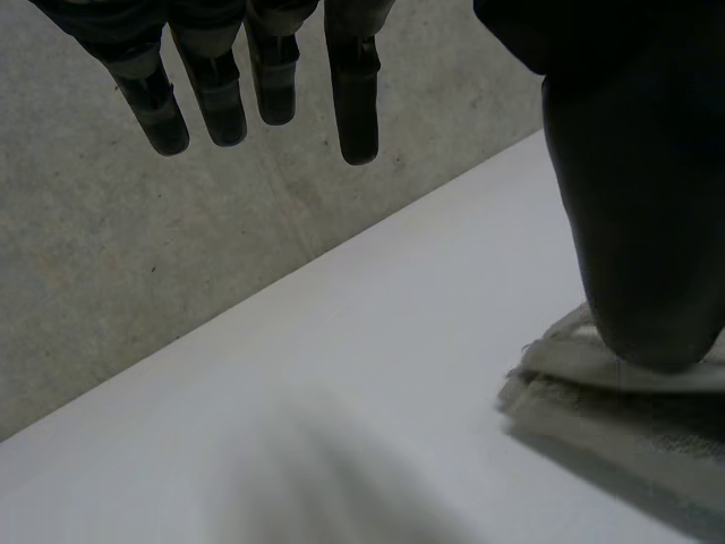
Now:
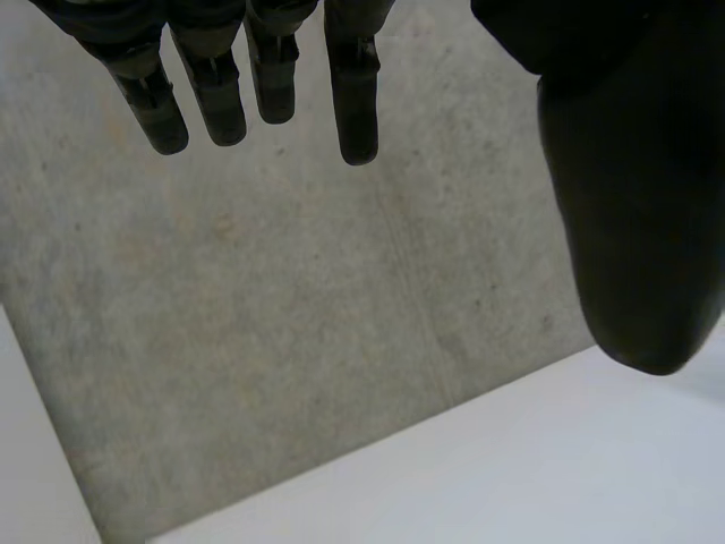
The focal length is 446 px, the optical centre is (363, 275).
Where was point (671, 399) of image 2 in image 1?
[518, 198]
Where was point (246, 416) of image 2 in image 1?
[59, 298]
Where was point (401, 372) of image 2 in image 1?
[250, 226]
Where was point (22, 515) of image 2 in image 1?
out of view
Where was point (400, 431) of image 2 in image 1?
[259, 291]
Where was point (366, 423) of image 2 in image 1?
[218, 288]
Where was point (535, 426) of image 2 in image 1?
[396, 249]
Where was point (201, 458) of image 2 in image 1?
[4, 359]
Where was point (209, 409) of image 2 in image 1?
[1, 297]
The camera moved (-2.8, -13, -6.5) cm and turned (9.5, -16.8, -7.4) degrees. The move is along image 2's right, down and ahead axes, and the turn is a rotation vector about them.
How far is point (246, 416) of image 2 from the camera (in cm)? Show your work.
Match in image 1: (59, 298)
Lens distortion: small
Corrected for the turn = (59, 298) rotated by (-9.5, 16.8, 7.4) degrees = (215, 338)
Parallax in y = 338 - 416 = -78 px
Pixels from centre = 338 - 275 = 63 px
Depth = (focal length × move down - pixels from centre × move ahead) / parallax = (446 × (-13) - 63 × (-6.5)) / (-78) = (-5798 - (-409.5)) / (-78) = -5388.5 / (-78) = 69.1 cm
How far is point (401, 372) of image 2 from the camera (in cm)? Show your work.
Match in image 1: (250, 226)
Lens distortion: small
Corrected for the turn = (250, 226) rotated by (-9.5, 16.8, 7.4) degrees = (386, 295)
Parallax in y = 295 - 372 = -77 px
Pixels from centre = 295 - 275 = 20 px
Depth = (focal length × move down - pixels from centre × move ahead) / parallax = (446 × (-13) - 20 × (-6.5)) / (-77) = (-5798 - (-130)) / (-77) = -5668 / (-77) = 73.6 cm
